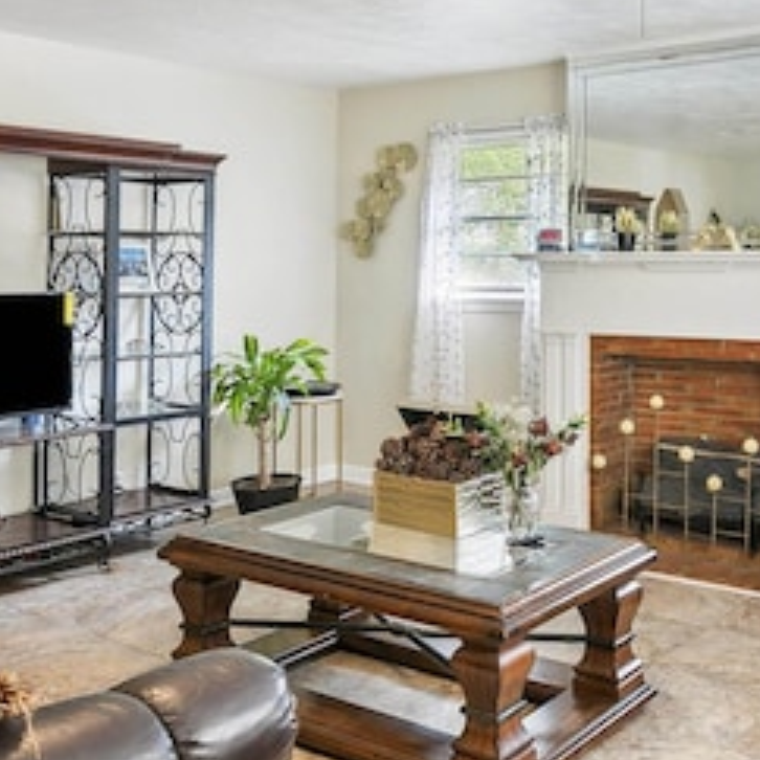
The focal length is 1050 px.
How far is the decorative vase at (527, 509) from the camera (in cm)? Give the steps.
Opposite edges: (522, 471), (527, 547)
Physical size ≈ 23.4 cm
Size in pixels = √((527 - 522)² + (547 - 471)²) = 76 px
Distance from the camera = focal length · physical size / size in pixels = 1050 · 23.4 / 76 = 323.3 cm
